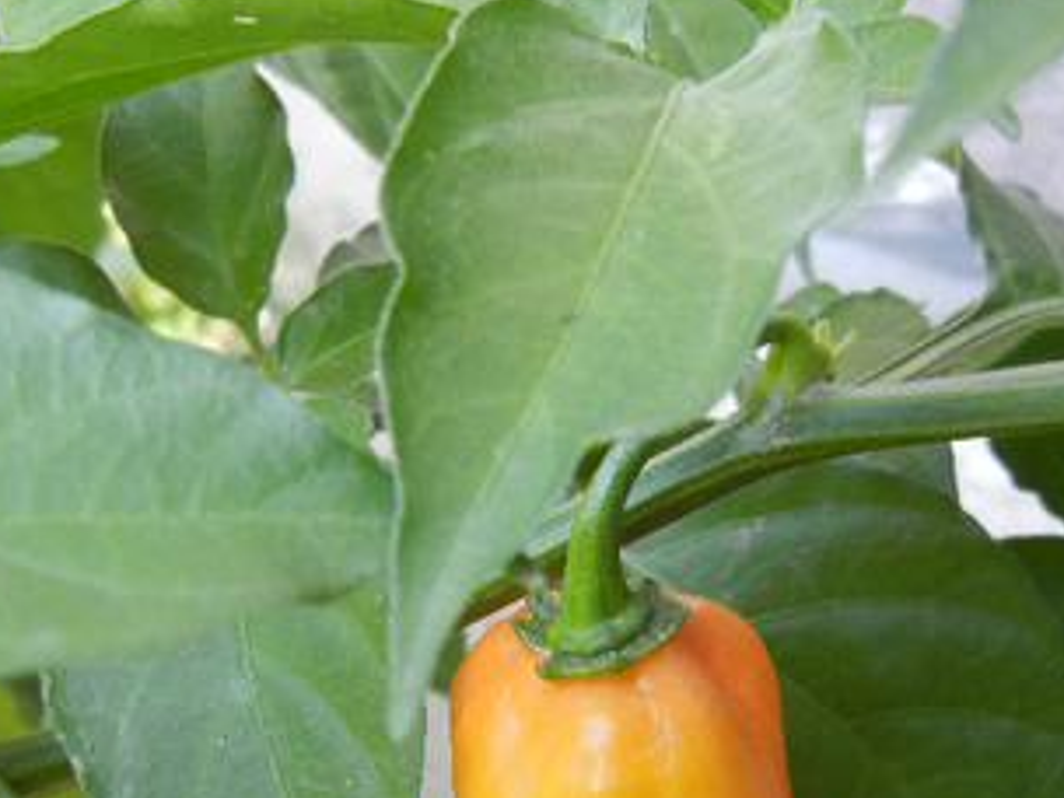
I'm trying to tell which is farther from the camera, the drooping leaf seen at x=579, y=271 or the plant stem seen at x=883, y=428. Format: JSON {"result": "plant stem"}
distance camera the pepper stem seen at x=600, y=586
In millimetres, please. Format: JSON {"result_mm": 283}
